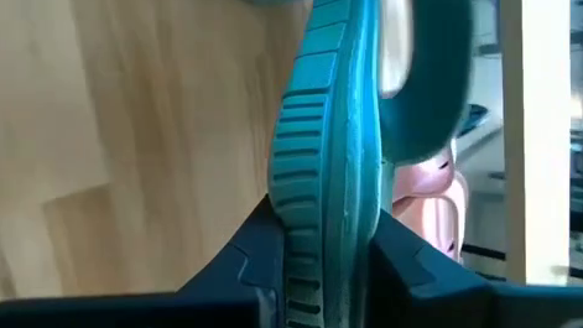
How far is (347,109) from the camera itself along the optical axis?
0.082 meters

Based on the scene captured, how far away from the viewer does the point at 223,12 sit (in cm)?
25.2

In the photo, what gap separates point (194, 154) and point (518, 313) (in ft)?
0.729

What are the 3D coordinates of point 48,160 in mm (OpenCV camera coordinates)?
(-113, -2, 181)

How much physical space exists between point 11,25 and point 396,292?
0.189m

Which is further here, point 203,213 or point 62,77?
point 203,213

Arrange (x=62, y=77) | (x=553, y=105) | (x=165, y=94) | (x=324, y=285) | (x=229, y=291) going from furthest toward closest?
(x=553, y=105)
(x=165, y=94)
(x=62, y=77)
(x=324, y=285)
(x=229, y=291)

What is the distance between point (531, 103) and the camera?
0.267 meters

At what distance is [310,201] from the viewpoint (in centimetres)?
8.0

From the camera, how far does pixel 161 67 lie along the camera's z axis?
222 millimetres

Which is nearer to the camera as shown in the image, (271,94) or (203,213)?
(203,213)

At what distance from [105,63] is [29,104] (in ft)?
0.136

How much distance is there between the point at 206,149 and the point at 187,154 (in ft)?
0.046

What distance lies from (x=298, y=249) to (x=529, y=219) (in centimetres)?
25.2

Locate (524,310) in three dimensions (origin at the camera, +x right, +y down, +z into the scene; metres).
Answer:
(0.021, 0.013, 0.036)

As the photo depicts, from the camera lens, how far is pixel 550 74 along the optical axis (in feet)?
1.062

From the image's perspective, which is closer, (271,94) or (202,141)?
(202,141)

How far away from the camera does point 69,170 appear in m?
0.189

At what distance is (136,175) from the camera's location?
215 millimetres

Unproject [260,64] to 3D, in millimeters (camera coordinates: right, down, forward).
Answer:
(-22, -70, 280)

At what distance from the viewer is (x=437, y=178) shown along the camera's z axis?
403mm

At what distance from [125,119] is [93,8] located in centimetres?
5.7

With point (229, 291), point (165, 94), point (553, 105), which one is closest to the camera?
point (229, 291)
